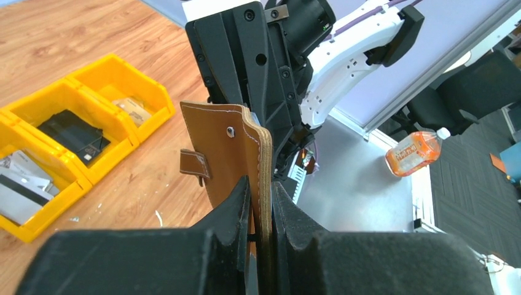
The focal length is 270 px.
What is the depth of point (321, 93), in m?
0.555
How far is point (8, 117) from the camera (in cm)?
42.3
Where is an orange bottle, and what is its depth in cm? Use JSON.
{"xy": [413, 153], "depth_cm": 81.0}
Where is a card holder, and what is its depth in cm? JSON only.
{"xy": [230, 153], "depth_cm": 15.3}
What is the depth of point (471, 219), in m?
2.419
